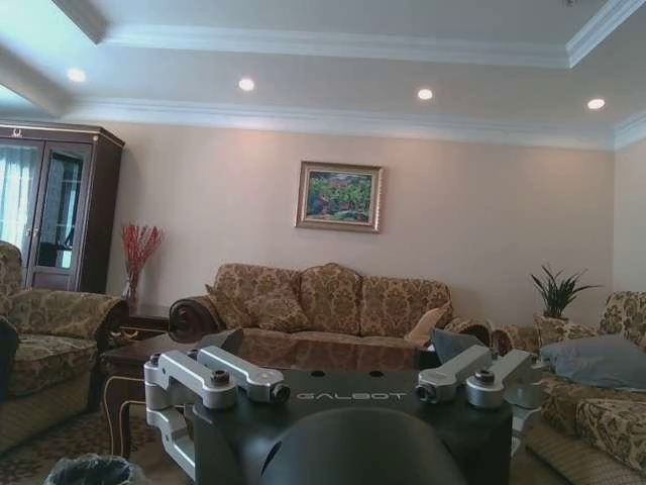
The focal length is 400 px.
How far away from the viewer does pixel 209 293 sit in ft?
9.504

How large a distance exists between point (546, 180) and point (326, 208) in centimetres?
206.0

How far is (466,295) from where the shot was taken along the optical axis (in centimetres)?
356.1

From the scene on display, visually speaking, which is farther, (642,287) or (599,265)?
(599,265)

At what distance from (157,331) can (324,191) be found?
73.57 inches

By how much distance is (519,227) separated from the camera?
3.597m

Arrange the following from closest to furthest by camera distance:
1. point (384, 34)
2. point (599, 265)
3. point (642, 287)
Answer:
point (384, 34)
point (642, 287)
point (599, 265)

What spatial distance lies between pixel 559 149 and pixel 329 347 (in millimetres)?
2982

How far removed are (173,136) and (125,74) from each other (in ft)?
2.191

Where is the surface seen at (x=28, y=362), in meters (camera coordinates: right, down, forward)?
(-1.234, 0.499, 1.660)

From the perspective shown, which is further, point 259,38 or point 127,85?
point 127,85

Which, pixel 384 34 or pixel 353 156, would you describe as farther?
pixel 353 156

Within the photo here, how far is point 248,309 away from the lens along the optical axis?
3117 millimetres

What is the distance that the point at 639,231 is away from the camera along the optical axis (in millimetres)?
3267

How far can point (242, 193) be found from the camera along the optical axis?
372.9 cm

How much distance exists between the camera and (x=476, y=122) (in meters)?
3.667

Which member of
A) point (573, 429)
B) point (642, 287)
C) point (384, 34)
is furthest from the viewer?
point (642, 287)

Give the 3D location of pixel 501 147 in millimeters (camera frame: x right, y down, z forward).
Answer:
(1716, -921, 3678)

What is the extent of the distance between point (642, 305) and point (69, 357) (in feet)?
9.982

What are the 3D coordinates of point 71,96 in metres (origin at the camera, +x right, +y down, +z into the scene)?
(-2.427, -1.459, 3.828)

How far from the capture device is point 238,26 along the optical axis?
2767mm

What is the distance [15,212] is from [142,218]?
1041mm

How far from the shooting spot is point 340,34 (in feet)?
9.137
